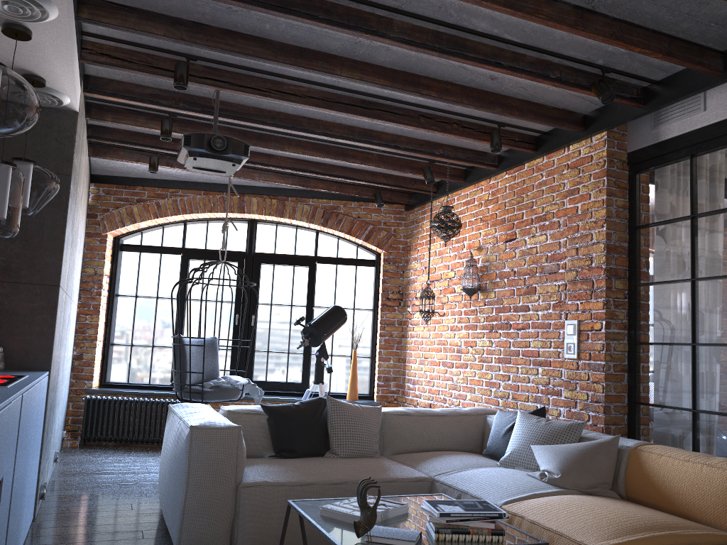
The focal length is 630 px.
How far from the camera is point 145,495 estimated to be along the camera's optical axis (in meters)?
4.27

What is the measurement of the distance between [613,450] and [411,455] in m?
1.32

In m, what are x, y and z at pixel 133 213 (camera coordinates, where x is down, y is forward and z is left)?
(-0.66, 6.56, 2.40)

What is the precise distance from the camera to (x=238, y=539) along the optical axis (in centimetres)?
313

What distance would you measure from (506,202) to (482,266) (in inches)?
23.3

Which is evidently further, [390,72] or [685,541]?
[390,72]

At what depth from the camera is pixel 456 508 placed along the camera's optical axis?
2.31 meters

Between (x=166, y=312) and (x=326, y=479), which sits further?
(x=166, y=312)

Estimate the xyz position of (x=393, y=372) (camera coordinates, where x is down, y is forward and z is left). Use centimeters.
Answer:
(102, 665, -32)

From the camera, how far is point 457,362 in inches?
221

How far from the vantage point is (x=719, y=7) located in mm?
2929

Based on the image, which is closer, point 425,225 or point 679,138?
point 679,138

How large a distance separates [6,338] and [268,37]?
2.25 meters

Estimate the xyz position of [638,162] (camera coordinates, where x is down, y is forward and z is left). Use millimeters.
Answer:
(-747, 4135, -1807)

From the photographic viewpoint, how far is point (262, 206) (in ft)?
22.0

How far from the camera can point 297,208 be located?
6.74 metres

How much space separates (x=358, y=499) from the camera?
2117 millimetres

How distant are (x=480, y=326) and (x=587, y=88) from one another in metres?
2.29

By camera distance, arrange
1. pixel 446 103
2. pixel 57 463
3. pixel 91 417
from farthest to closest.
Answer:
pixel 91 417 > pixel 57 463 > pixel 446 103

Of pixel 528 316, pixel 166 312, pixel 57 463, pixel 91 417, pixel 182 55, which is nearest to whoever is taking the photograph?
pixel 182 55

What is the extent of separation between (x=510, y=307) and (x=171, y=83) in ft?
9.73

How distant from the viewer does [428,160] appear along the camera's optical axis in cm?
546

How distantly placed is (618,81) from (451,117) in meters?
1.16
